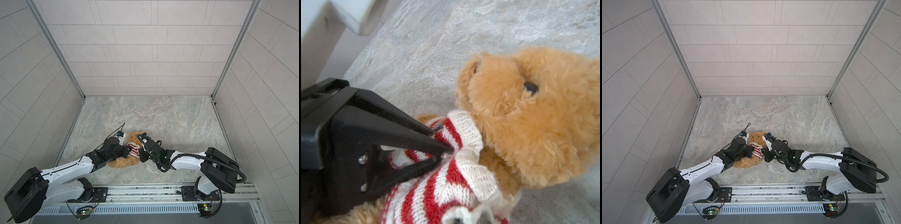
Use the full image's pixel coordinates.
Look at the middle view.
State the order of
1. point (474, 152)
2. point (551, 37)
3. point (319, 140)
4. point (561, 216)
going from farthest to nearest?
point (551, 37) → point (561, 216) → point (474, 152) → point (319, 140)

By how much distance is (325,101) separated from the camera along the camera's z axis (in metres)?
0.099

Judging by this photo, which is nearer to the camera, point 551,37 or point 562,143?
point 562,143

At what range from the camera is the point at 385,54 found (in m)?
0.411

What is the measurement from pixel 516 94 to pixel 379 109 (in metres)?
0.097

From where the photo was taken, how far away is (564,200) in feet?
0.420

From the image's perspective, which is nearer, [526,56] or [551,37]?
[526,56]

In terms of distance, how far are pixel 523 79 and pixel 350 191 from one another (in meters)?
0.130

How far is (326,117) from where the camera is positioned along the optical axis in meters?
0.084

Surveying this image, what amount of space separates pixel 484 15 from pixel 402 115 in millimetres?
260

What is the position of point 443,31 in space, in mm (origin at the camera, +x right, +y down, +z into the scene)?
(-12, -148, 341)

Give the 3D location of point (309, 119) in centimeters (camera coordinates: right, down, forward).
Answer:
(-6.3, 0.4, 7.9)

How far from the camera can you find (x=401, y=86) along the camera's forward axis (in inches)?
12.80

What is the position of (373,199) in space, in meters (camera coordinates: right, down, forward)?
(-0.053, 0.057, 0.110)

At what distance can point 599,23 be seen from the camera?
19.0 centimetres

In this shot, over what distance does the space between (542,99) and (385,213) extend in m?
0.122

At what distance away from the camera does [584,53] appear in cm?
18.2

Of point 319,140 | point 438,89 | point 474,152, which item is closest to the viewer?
point 319,140

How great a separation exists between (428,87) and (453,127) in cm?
17.2

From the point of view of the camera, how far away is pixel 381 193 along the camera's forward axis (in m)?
0.111

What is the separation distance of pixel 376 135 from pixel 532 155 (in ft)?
0.309

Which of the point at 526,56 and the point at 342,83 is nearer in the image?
the point at 526,56

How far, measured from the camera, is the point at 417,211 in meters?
0.093
